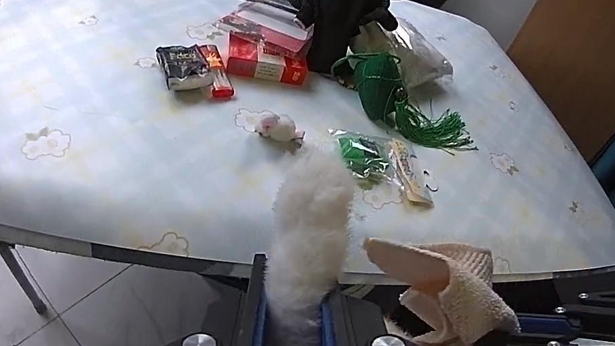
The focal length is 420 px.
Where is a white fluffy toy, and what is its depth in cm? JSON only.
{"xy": [312, 229], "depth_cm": 10.3}
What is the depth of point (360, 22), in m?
0.465
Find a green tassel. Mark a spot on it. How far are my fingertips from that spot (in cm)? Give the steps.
Where the fingertips would meet: pixel (289, 266), depth ~ 13.1 cm
Green tassel: pixel (388, 93), depth ~ 43.2 cm
Ahead = object depth - fingertip depth = 43.2 - 13.1 = 30.1 cm
Right of the fingertips ~ 10.5 cm
Down from the fingertips ~ -10.2 cm
Distance = sqrt(ahead**2 + right**2 + down**2) = sqrt(30.1**2 + 10.5**2 + (-10.2)**2) = 33.5 cm
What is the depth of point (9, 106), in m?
0.329
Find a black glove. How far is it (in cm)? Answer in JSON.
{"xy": [347, 11], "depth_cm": 45.3}
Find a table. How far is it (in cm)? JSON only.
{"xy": [35, 86], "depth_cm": 35.4}
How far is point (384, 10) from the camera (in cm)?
44.1
